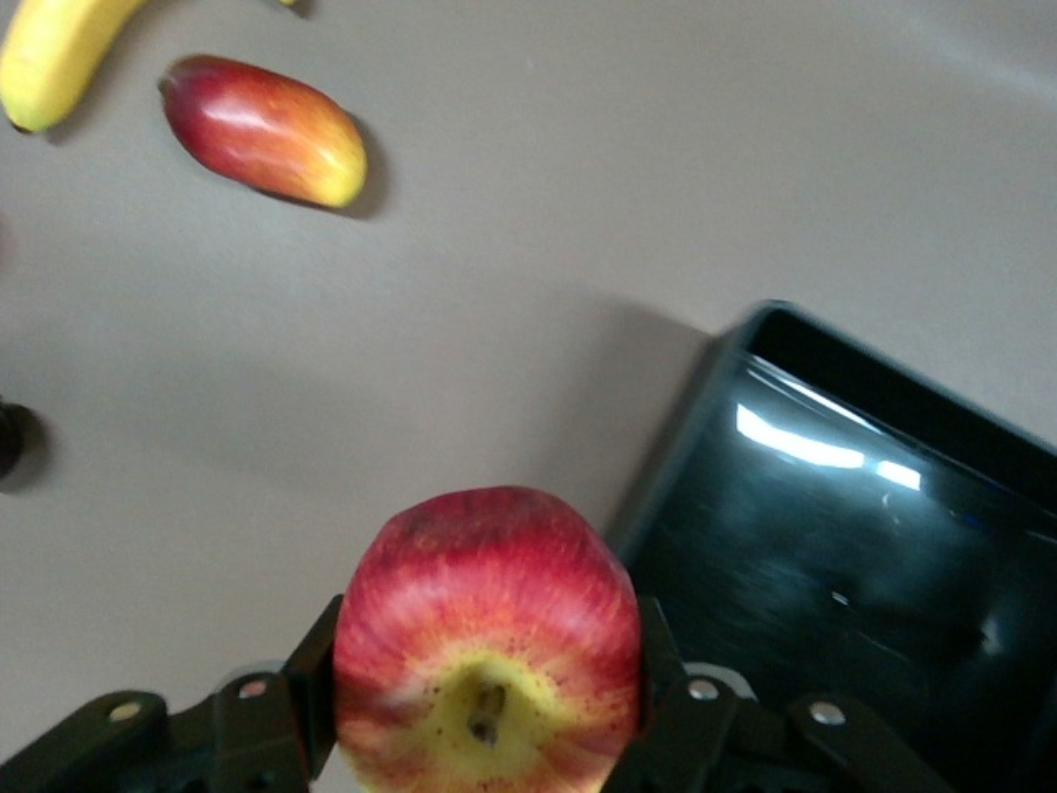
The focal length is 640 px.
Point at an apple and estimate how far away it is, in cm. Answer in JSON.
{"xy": [489, 631], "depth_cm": 11.7}
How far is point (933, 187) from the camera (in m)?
0.381
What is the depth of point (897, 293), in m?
0.389
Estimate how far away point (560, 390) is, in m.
0.407
